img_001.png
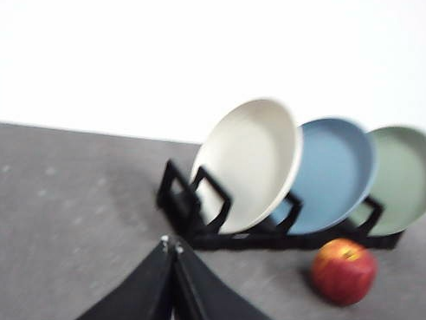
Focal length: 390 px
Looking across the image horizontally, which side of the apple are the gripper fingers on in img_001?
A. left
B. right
A
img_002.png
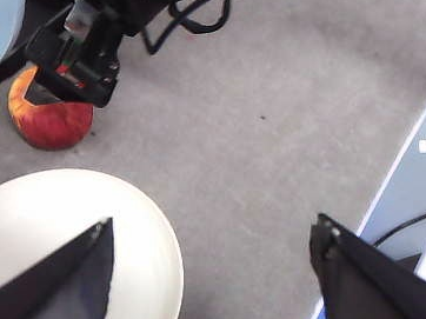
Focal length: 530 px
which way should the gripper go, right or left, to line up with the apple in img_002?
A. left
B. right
A
